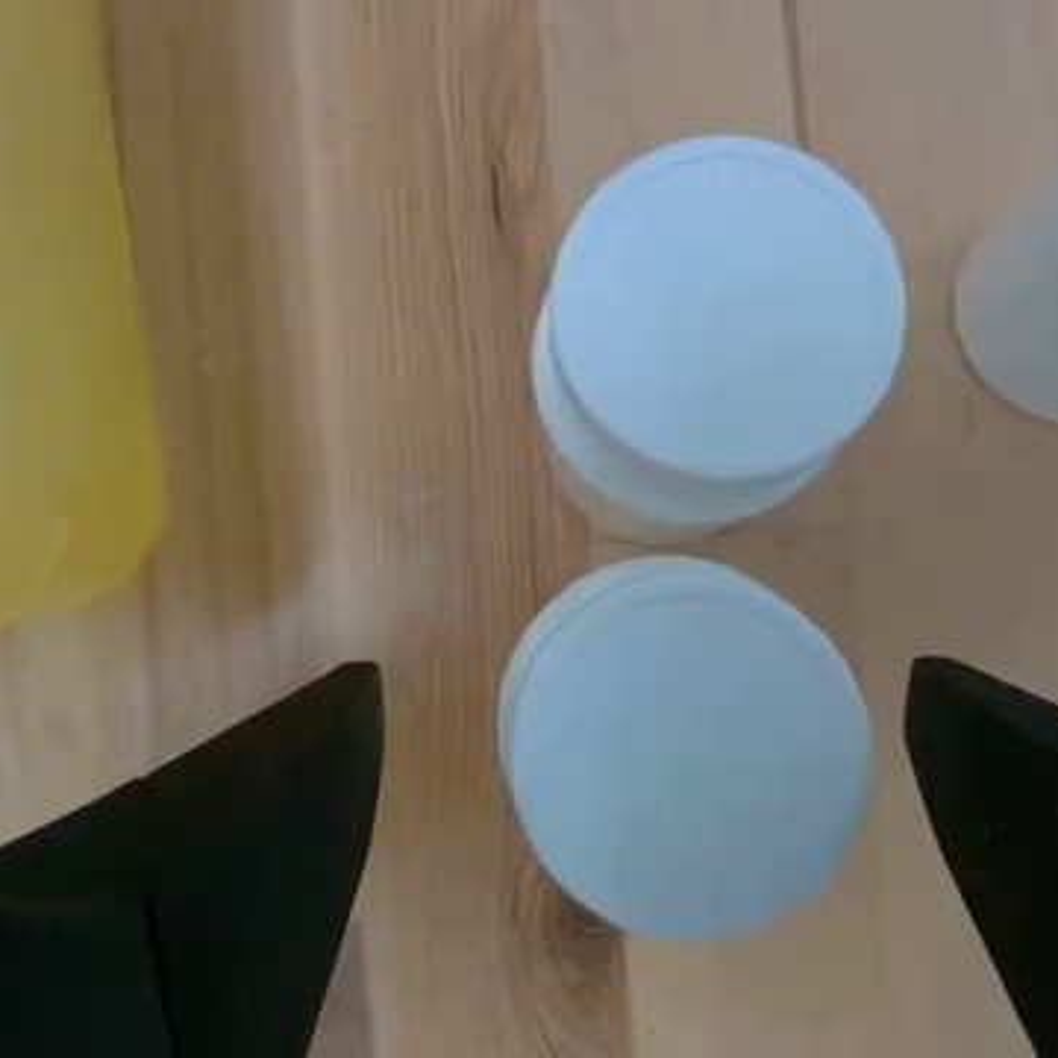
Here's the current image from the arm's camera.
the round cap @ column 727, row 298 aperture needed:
3 centimeters
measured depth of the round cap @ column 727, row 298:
9 centimeters
